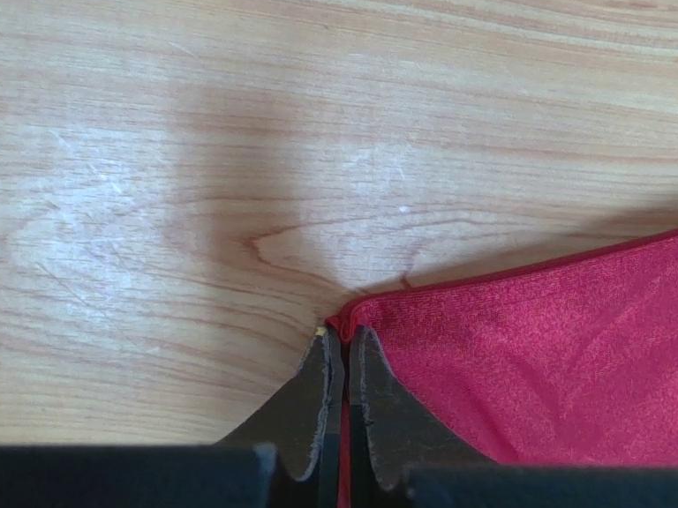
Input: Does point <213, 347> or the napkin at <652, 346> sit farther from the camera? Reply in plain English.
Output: The napkin at <652, 346>, it's more distant.
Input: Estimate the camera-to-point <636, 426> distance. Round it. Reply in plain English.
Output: About 18 cm from the camera.
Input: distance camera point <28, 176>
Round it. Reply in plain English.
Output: Approximately 13 cm.
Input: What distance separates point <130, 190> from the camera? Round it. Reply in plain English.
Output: 13 cm, roughly.
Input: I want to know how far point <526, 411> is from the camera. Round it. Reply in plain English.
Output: Point <526, 411> sits about 17 cm away.
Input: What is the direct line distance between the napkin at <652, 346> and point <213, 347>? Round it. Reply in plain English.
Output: Somewhere around 13 cm.
